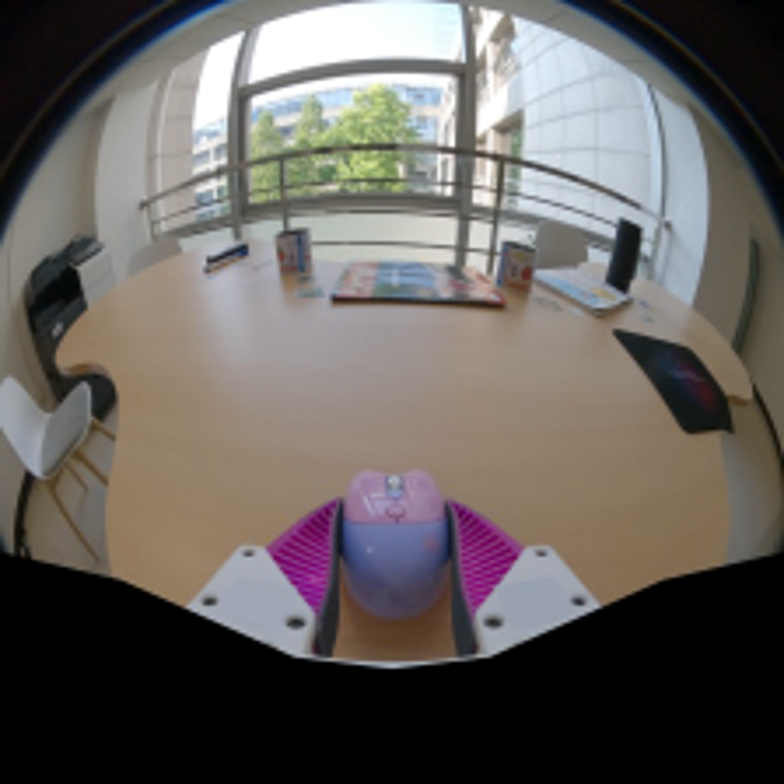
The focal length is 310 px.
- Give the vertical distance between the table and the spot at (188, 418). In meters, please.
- 0.000 m.
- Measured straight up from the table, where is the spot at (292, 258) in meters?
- 0.030 m.
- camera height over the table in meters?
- 0.193 m.
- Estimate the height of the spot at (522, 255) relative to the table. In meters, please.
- 0.073 m.
